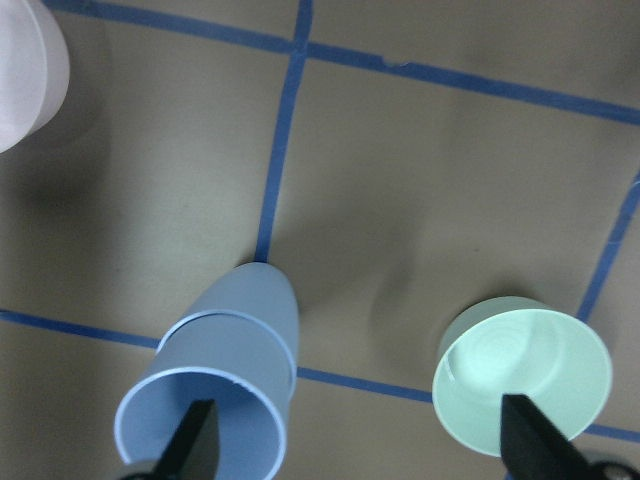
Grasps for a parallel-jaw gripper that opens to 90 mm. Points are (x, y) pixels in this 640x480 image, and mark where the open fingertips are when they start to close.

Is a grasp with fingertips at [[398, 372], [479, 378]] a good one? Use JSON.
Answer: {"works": true}

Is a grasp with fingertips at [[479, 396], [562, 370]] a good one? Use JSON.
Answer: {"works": false, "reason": "misses"}

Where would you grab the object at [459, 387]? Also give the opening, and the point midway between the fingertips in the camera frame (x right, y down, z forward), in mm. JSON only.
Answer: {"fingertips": [[421, 403], [464, 382]], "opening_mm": 37, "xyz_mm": [92, 114, 350]}

